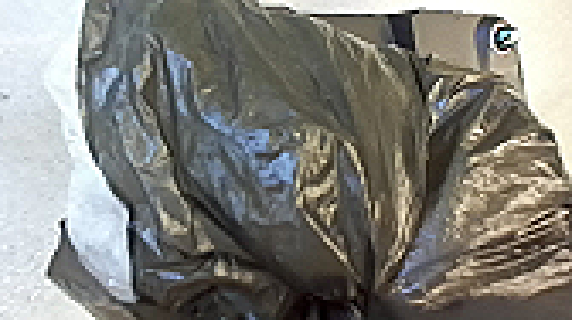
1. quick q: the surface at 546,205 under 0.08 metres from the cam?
nope
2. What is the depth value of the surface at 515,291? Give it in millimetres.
123 millimetres
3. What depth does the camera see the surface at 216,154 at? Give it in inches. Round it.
5 inches
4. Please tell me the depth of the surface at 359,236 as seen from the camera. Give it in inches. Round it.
5 inches
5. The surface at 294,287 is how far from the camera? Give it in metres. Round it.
0.12 metres
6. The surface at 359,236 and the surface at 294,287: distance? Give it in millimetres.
34 millimetres
